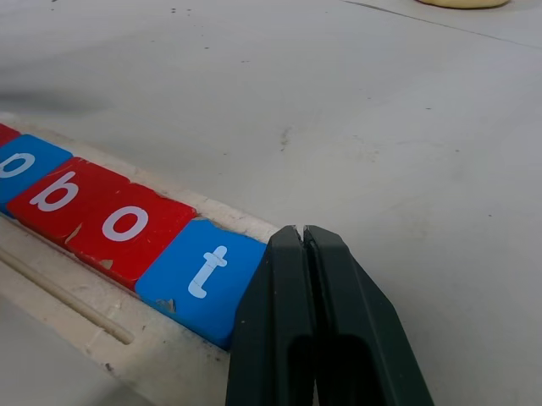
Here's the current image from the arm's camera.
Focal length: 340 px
Is it the case that the surface at column 466, row 270 lies farther from the camera than the surface at column 371, row 180?
Answer:
No
How far apart are the surface at column 35, row 145 and the surface at column 466, row 270 in real space, point to point in mm?
Answer:
177
The surface at column 251, row 188 is how far from the camera in mm?
Answer:
139
